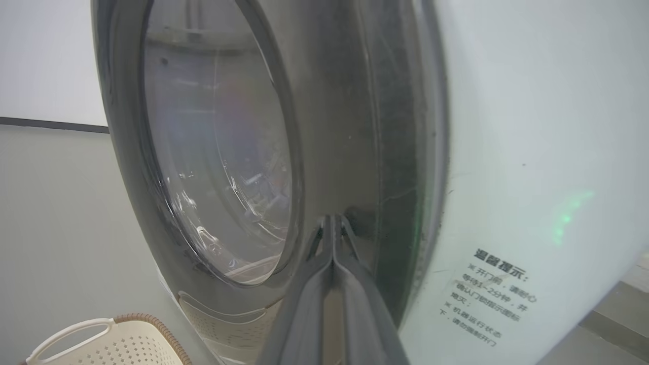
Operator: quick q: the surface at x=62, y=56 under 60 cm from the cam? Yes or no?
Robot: No.
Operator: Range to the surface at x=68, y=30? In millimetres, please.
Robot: 1092 mm.
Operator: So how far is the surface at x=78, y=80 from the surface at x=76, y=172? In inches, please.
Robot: 23.4 in.
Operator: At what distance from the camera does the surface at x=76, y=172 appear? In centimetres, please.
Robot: 93.3 cm.
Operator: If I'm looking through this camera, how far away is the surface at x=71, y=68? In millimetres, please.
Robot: 1155 mm.
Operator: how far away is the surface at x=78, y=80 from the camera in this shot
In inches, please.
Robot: 46.5 in.
